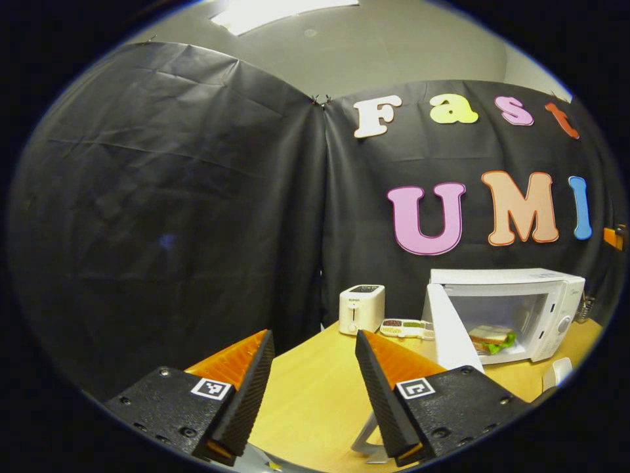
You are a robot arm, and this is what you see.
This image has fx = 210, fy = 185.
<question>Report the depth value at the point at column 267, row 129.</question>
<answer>I'd say 28.1 in.</answer>
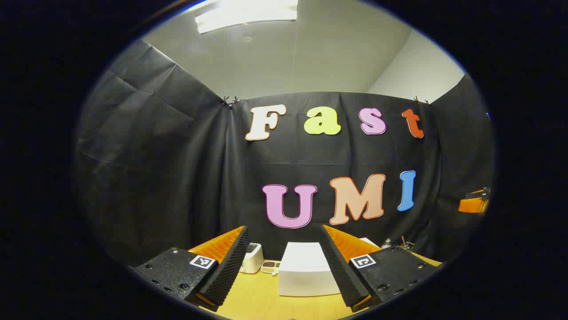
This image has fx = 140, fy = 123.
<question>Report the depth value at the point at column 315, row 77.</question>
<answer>I'd say 84.0 in.</answer>
